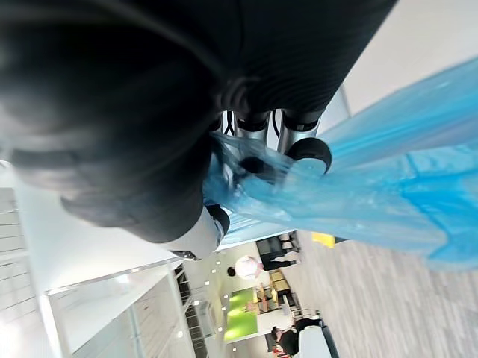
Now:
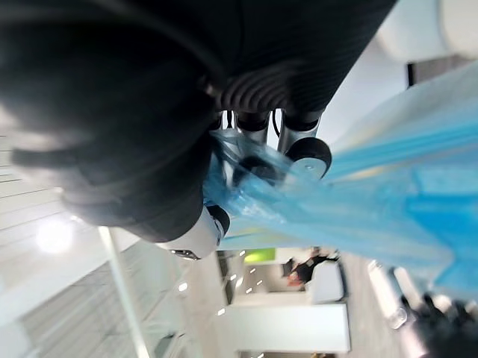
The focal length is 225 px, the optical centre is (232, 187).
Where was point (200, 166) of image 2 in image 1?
on the gripper
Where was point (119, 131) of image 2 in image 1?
on the gripper
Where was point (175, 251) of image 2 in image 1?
on the gripper
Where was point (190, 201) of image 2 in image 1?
on the gripper
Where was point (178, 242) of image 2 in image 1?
on the gripper
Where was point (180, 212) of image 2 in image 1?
on the gripper
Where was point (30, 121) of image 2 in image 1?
on the gripper
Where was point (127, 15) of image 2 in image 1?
on the gripper
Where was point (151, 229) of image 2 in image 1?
on the gripper
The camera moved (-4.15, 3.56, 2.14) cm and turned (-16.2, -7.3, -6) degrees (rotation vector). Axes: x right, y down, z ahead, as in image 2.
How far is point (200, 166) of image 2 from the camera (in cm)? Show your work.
In image 1: it moves with the camera, so can't triangulate
Estimated depth ≈ 6.8 cm
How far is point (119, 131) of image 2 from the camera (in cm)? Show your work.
In image 1: it moves with the camera, so can't triangulate
Estimated depth ≈ 4.2 cm
